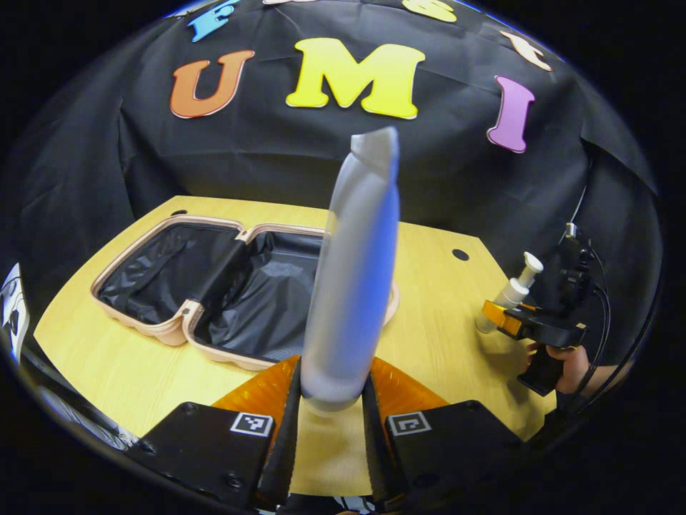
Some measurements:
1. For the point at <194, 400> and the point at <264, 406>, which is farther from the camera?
the point at <194, 400>
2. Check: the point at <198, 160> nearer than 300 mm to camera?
no
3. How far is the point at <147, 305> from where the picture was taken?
233 mm
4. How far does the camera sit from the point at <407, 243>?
563 mm
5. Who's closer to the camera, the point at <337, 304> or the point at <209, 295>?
the point at <337, 304>
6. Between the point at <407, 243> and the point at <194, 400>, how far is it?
574 mm
